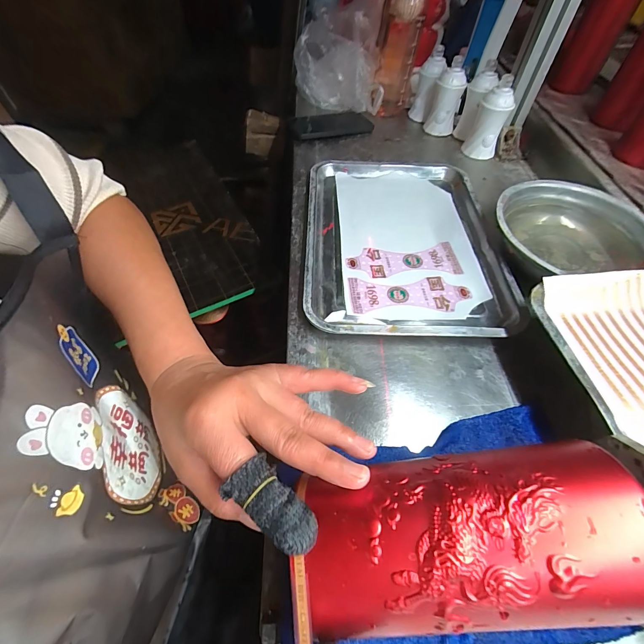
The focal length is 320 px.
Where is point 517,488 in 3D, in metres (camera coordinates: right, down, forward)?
(0.098, 0.083, 0.160)

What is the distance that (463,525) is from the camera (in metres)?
0.15

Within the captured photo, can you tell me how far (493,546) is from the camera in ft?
0.49

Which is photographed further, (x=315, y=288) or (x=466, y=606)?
(x=315, y=288)

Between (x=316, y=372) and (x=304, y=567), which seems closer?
(x=304, y=567)

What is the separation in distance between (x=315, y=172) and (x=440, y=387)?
0.40 meters

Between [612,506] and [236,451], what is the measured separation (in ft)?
0.61

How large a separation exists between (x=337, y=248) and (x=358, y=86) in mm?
445

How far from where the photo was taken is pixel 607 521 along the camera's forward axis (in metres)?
0.15

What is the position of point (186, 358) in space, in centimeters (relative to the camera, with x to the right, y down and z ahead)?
(-10.2, 2.8, 24.2)

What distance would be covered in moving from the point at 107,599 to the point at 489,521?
0.21 metres

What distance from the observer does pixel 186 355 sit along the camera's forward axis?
24.4cm

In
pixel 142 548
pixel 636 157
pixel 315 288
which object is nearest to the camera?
pixel 142 548

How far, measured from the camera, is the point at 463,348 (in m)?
0.36

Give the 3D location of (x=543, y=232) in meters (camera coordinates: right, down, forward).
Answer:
(0.317, -0.128, 0.458)

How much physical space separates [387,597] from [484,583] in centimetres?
4.4

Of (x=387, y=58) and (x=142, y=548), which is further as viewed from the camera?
(x=387, y=58)

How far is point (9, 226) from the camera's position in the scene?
0.24 metres

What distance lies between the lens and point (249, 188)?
158.5 cm

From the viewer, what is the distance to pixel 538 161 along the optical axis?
63.3 cm

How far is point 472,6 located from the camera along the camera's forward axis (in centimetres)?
85.3

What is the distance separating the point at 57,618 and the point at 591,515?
0.841ft

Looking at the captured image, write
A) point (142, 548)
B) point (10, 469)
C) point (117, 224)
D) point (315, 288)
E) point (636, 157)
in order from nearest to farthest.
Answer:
point (10, 469), point (142, 548), point (117, 224), point (315, 288), point (636, 157)
